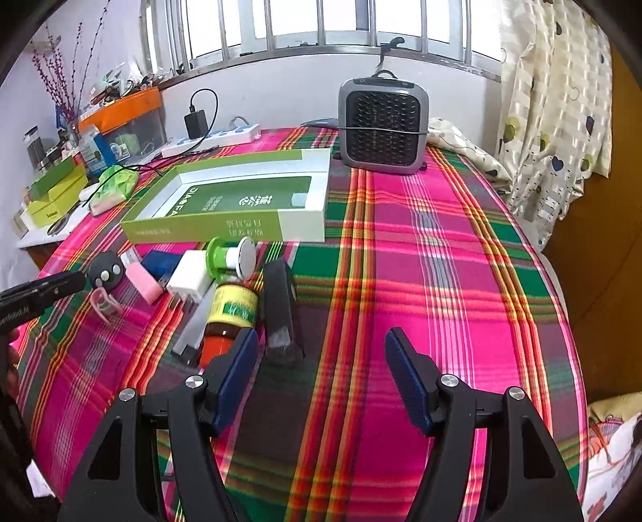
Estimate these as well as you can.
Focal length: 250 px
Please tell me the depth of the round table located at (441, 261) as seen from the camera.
about 19.5 centimetres
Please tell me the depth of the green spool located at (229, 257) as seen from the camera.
about 17.8 centimetres
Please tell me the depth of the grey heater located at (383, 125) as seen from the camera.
about 26.1 centimetres
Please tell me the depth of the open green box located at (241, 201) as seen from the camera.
about 27.5 centimetres
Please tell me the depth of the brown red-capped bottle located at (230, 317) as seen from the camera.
about 13.3 centimetres
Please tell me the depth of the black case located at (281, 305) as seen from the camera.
about 14.3 centimetres
